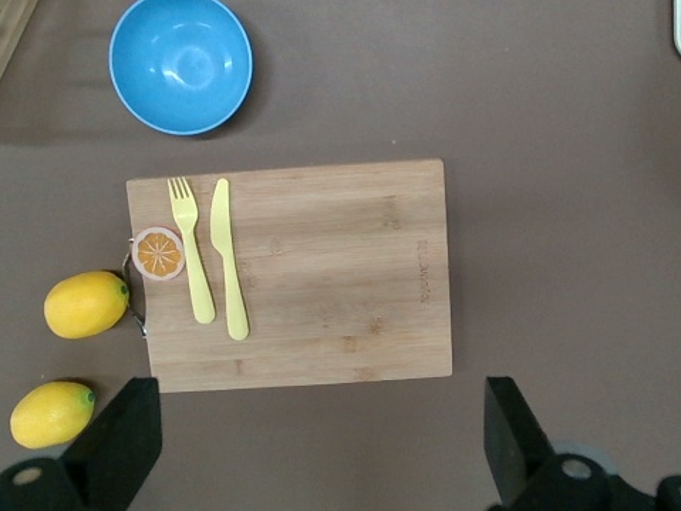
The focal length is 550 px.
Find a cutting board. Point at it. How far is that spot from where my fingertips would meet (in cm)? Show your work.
Where the fingertips would meet: at (324, 389), depth ≈ 16.4 cm
Cutting board: at (299, 276), depth ≈ 58.5 cm
Forward = object depth − fingertip depth = 58.5 − 16.4 = 42.1 cm
Right of the fingertips ≈ -5.3 cm
Down from the fingertips ≈ 3.9 cm
Total distance = √(forward² + right² + down²) = √(42.1² + (-5.3)² + 3.9²) = 42.6 cm
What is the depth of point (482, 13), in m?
0.560
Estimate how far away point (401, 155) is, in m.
0.579
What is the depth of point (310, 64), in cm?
56.8
